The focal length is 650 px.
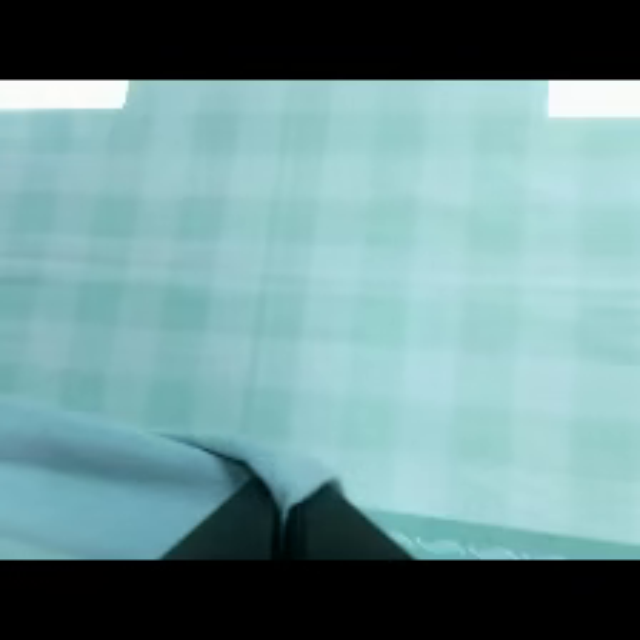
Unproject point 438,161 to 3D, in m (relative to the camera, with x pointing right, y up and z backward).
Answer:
(0.129, 0.156, -0.524)

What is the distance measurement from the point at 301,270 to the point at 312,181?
78 mm

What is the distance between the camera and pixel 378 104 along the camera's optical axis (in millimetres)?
543

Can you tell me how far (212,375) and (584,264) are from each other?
292mm

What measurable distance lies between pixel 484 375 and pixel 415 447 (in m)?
0.073

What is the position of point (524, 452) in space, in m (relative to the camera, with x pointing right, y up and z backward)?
(0.173, -0.068, -0.459)

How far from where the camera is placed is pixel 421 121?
1.748 feet

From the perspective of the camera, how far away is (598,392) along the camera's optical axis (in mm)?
459

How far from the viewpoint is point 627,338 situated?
46.4 cm

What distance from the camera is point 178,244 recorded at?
55.3cm

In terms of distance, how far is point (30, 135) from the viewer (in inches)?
23.88

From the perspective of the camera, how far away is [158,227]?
560 mm

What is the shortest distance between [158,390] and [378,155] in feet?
0.859

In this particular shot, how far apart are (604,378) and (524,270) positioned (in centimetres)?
9.6

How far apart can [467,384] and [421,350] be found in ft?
0.137

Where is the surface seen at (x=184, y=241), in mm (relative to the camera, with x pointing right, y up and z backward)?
(-79, 96, -553)

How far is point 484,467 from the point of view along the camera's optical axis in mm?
461

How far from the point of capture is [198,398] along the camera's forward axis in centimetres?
51.9
